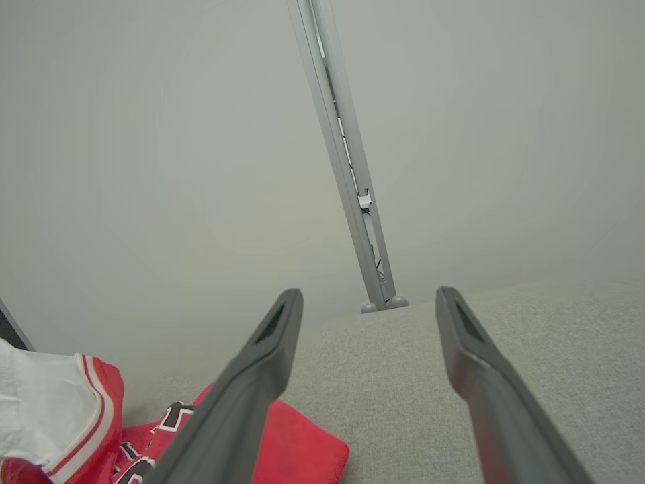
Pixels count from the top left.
Q1. What's the camera's distance to the spot at (611, 297)?
Options: 352.0 cm | 162.0 cm | 34.3 cm | 74.5 cm
A1. 34.3 cm

Q2. Work out how far the spot at (627, 247) is from the camera's viewpoint.
Options: 62.4 cm | 43.9 cm
A2. 62.4 cm

Q3. Which one is more in the foreground, the spot at (553, 350) or the spot at (395, 448)?
Options: the spot at (553, 350) | the spot at (395, 448)
A3. the spot at (395, 448)

Q4. Estimate the camera's range to the spot at (229, 29).
Options: 131.5 cm | 64.4 cm | 268.7 cm
A4. 64.4 cm

